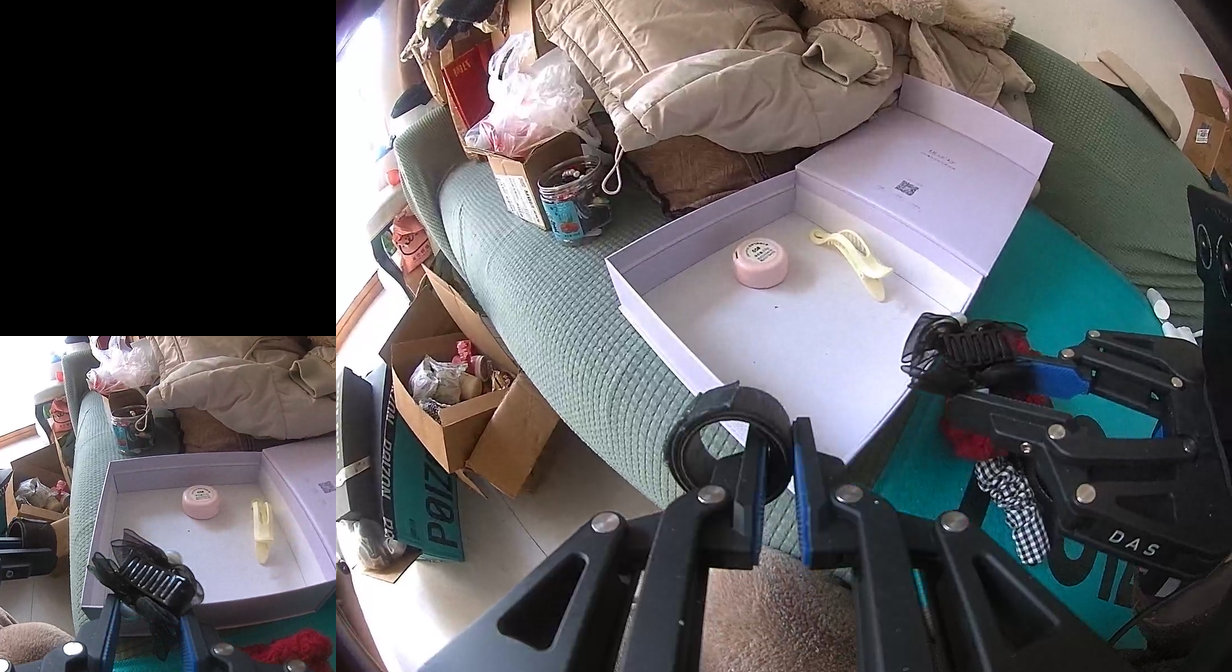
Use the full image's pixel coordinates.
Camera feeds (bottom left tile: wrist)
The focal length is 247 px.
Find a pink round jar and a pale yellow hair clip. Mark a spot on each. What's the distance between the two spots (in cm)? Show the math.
Pink round jar: at (201, 500), depth ≈ 30.1 cm
Pale yellow hair clip: at (263, 527), depth ≈ 24.7 cm
Difference in the image plane ≈ 6.7 cm
Depth difference = 30.1 − 24.7 = 5.4 cm
Straight-line distance = √(difference in the image plane² + depth difference²) = √(6.7² + 5.4²) = 8.6 cm
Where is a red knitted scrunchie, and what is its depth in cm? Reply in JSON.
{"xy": [297, 651], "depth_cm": 12.9}
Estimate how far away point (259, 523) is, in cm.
25.1
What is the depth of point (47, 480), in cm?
81.9
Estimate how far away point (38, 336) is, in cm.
126.4
